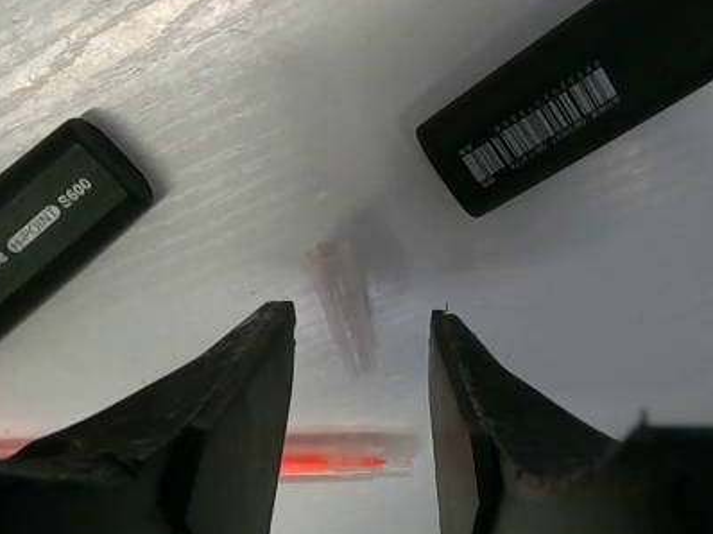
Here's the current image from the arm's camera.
**Question:** Looking at this photo, is the spot at x=348, y=524 or the spot at x=163, y=239 farther from where the picture was taken?
**Answer:** The spot at x=348, y=524.

**Question:** Looking at this photo, is the spot at x=29, y=371 or the spot at x=58, y=47 farther from where the picture was taken?
**Answer:** The spot at x=29, y=371.

**Question:** Estimate the true distance between the spot at x=74, y=101 and the spot at x=348, y=524. Measure in m.
**Answer:** ~0.130 m.

